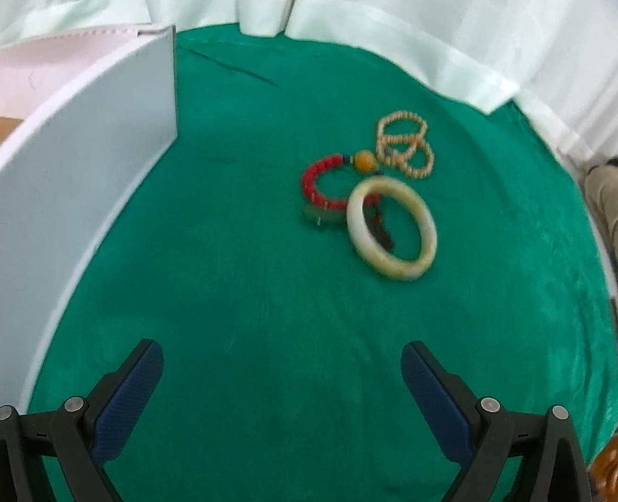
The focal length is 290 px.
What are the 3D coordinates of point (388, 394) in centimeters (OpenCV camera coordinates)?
(5.0, 8.5, 15.3)

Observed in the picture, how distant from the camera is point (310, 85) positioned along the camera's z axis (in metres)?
0.293

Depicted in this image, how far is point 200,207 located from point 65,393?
14.8 centimetres

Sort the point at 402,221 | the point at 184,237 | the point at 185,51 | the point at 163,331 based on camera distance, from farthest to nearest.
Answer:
the point at 185,51, the point at 402,221, the point at 184,237, the point at 163,331

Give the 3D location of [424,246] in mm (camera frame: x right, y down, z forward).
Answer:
(89, -4, 209)

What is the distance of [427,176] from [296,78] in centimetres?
18.3

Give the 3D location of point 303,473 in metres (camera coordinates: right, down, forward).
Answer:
(0.000, 0.117, 0.119)

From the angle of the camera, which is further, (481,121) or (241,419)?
(481,121)

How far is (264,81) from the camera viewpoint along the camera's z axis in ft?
0.911

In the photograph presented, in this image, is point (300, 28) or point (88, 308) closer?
point (88, 308)

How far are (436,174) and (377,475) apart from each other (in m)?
0.265

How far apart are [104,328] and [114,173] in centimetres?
9.7

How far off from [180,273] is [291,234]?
75 millimetres

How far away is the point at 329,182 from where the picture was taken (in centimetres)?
22.3

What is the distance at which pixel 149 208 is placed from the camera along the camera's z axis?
0.173m

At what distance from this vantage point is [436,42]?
336 mm

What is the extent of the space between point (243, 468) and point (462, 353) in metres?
0.163

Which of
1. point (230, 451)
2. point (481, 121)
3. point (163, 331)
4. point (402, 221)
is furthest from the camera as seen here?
point (481, 121)

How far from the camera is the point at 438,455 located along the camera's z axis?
0.139m

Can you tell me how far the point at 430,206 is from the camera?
242 mm

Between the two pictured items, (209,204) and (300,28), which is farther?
(300,28)

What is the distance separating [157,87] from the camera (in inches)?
5.92

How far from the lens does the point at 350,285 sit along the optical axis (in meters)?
0.182
